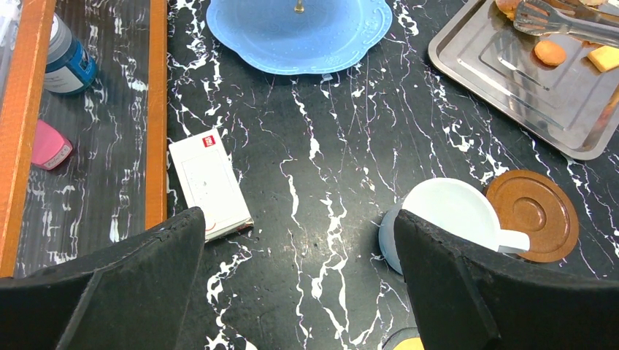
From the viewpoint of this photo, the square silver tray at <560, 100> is 0.429 metres away.
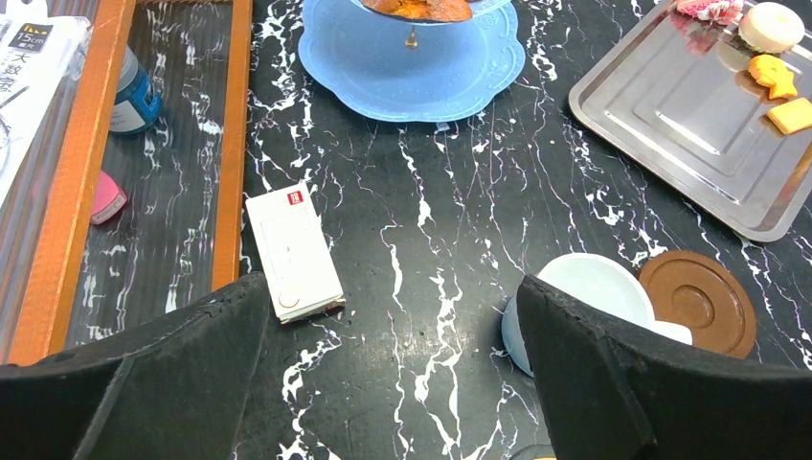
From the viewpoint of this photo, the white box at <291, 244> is 0.347 metres away.
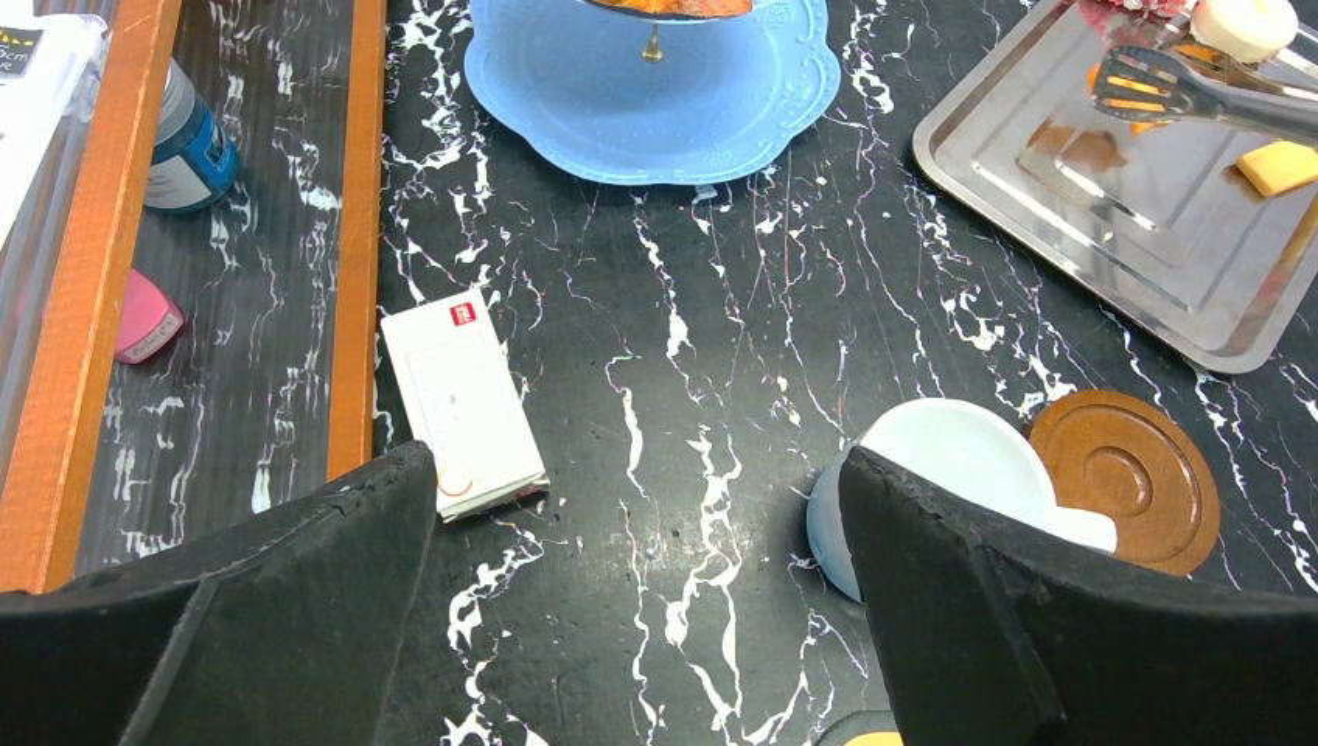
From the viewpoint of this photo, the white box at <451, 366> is 0.346 metres away.
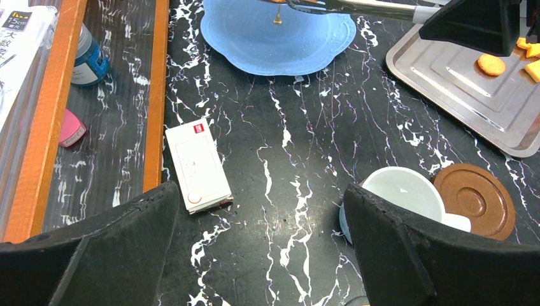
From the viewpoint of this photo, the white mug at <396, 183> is 0.292 metres away.
